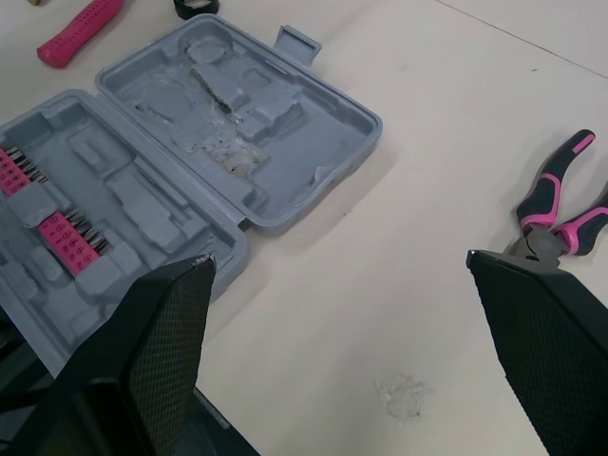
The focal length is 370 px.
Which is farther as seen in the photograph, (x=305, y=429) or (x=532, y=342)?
(x=305, y=429)

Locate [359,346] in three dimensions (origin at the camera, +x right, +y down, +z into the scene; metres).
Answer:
(0.029, 0.066, 0.211)

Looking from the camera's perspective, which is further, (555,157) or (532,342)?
(555,157)

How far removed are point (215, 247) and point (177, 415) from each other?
0.16 m

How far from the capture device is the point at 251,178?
0.832 ft

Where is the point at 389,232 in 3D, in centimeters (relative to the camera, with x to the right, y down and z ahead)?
(5.3, 0.2, 24.3)

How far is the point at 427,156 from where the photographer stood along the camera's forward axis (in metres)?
0.27

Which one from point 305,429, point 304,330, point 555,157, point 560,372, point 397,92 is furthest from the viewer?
point 397,92

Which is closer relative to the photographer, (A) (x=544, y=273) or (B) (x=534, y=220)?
(A) (x=544, y=273)

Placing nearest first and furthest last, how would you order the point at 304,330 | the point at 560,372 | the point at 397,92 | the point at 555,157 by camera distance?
1. the point at 560,372
2. the point at 304,330
3. the point at 555,157
4. the point at 397,92

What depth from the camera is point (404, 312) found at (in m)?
0.22

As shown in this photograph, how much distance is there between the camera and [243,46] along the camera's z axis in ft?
1.02

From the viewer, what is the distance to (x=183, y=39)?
0.32 metres

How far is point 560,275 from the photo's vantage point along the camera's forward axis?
0.07 metres

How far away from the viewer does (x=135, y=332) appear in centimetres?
6.2

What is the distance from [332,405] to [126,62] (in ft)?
0.97

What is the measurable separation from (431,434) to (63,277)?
0.722 feet

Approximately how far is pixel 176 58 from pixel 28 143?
0.13m

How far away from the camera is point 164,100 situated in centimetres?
29.2

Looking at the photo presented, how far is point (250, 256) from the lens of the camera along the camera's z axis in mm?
234

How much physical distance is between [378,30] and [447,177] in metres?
0.17

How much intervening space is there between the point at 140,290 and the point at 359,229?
0.18 metres

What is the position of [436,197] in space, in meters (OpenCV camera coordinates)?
(0.088, -0.022, 0.256)
